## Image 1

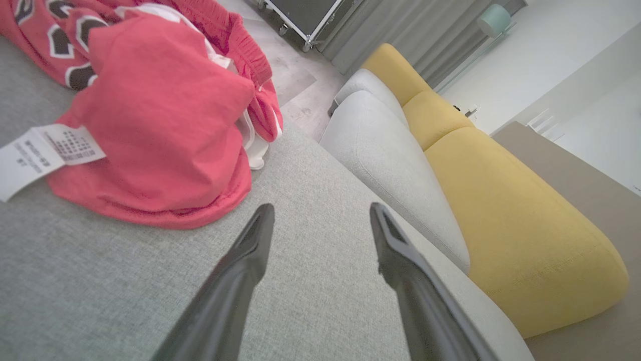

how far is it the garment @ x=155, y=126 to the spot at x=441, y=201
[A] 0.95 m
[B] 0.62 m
[A] 0.95 m
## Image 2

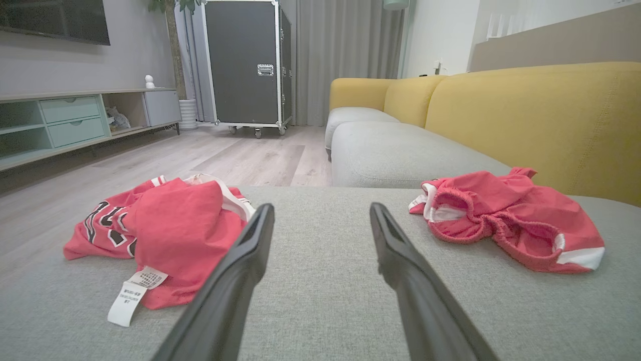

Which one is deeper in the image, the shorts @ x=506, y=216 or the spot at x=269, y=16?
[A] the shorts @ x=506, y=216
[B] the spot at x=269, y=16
[B] the spot at x=269, y=16
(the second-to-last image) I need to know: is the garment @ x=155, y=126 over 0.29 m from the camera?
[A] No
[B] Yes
[A] No
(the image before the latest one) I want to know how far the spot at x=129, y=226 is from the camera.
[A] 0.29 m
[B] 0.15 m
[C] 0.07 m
[B] 0.15 m
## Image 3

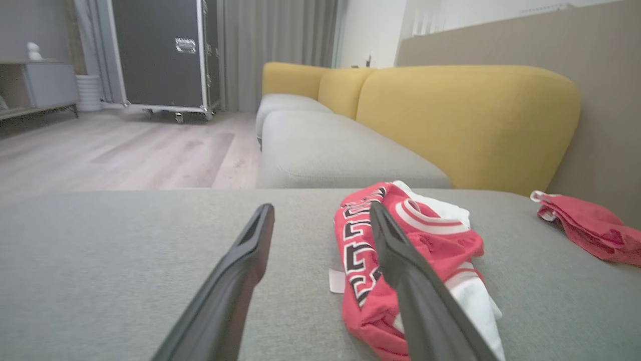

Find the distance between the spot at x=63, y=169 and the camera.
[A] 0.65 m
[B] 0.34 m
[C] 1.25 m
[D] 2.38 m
[C] 1.25 m
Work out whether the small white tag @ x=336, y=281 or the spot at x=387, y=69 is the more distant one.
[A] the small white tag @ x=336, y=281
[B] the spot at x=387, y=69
[B] the spot at x=387, y=69
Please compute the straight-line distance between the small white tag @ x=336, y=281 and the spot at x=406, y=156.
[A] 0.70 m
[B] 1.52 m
[A] 0.70 m
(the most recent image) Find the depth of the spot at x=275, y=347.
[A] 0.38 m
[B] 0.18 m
[B] 0.18 m
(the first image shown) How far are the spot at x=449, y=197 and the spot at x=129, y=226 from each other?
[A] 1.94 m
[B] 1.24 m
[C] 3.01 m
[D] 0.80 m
[B] 1.24 m
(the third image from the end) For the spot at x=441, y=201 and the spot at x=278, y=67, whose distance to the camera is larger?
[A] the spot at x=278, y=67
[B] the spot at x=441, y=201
[A] the spot at x=278, y=67
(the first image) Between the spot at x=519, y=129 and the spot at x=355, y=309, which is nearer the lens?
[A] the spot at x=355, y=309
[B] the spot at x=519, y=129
[A] the spot at x=355, y=309
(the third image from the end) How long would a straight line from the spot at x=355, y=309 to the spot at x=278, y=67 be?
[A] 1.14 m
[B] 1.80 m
[B] 1.80 m
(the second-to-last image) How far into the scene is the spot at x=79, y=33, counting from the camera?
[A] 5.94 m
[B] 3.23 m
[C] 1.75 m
[C] 1.75 m
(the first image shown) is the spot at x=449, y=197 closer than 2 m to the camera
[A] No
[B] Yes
[B] Yes
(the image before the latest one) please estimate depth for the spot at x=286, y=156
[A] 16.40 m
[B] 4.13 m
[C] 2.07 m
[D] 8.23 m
[C] 2.07 m
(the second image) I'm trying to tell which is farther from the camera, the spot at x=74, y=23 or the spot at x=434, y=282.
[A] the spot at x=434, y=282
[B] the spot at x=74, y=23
[B] the spot at x=74, y=23
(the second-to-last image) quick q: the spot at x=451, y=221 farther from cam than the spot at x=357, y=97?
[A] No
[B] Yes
[A] No
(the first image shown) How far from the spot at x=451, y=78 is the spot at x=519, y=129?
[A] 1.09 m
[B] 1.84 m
[B] 1.84 m
